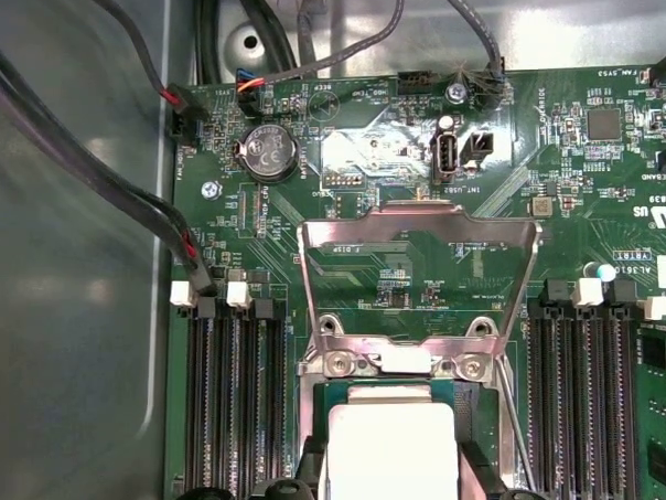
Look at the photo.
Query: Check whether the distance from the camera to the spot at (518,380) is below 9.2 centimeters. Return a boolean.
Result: False
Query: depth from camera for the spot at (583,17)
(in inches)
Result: Looks like 6.4 inches.
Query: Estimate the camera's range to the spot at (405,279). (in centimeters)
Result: Depth: 15.9 centimeters.
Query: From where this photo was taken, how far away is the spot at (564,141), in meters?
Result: Roughly 0.158 meters from the viewpoint.
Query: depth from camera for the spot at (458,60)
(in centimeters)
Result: It's roughly 16.2 centimeters from the lens.
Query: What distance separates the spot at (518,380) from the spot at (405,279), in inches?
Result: Approximately 2.1 inches.
